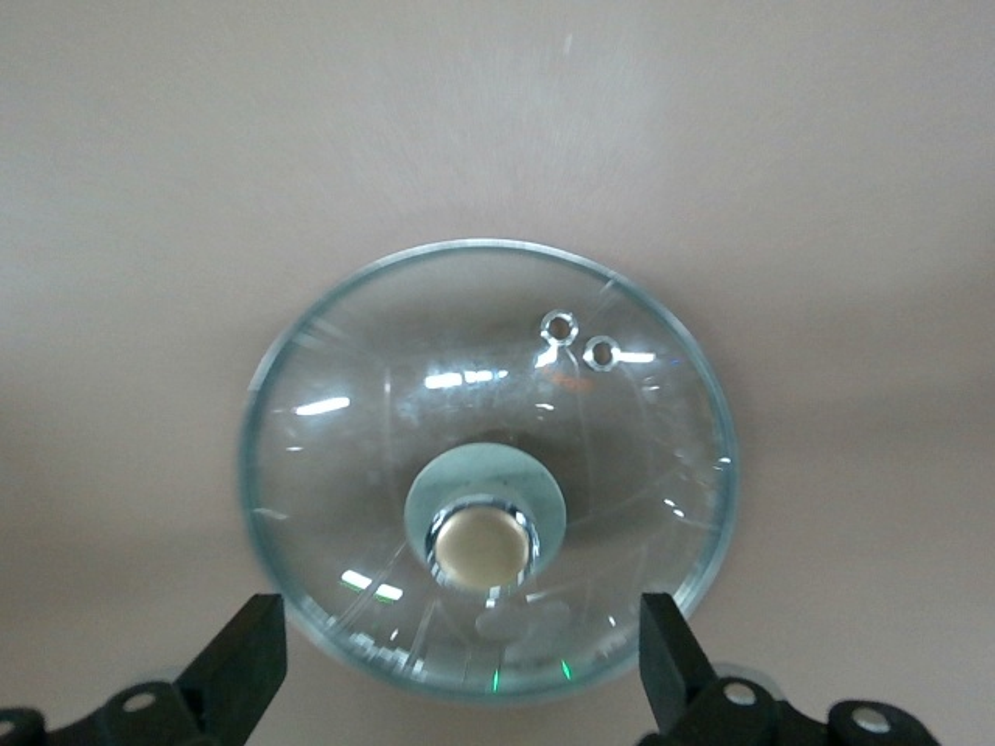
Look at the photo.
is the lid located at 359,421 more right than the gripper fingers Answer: no
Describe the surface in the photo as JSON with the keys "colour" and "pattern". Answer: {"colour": "beige", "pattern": "plain"}
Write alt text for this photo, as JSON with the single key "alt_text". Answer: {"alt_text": "A round clear glass lid with a central knob on a plain surface, with two gripper fingers at the lower edge of the view."}
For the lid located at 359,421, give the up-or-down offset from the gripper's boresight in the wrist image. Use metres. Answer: up 0.032 metres
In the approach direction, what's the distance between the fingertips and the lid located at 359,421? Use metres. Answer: about 0.121 metres
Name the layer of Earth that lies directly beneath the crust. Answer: The mantle
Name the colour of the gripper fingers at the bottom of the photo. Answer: Black
